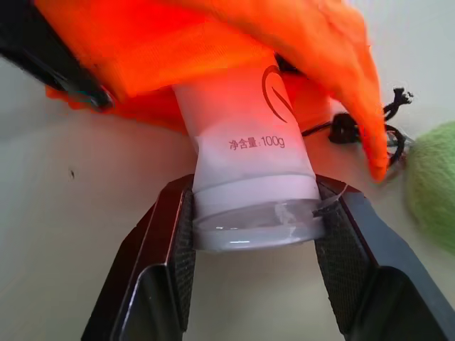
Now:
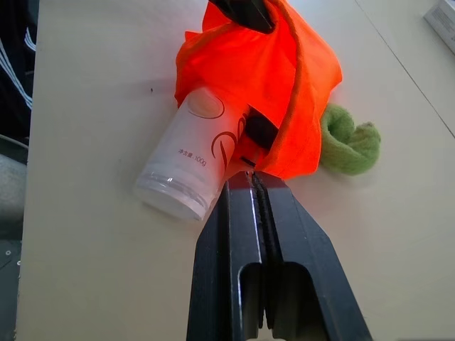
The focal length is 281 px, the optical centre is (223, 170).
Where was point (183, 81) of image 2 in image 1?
moved
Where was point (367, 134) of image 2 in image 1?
out of view
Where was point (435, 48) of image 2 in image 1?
out of view
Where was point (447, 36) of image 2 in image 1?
out of view
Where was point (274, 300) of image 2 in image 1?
on the gripper
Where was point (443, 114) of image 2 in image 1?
out of view
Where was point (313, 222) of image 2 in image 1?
on the gripper
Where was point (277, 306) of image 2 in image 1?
on the gripper
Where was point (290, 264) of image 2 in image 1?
on the gripper
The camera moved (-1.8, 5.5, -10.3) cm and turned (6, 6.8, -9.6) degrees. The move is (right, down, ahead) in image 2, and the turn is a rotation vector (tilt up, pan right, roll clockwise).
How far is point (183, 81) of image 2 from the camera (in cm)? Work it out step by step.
In image 1: it moved, so can't triangulate
Estimated depth ≈ 20.4 cm
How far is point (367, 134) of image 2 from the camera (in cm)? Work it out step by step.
In image 1: out of view, so can't triangulate
Estimated depth ≈ 21.7 cm
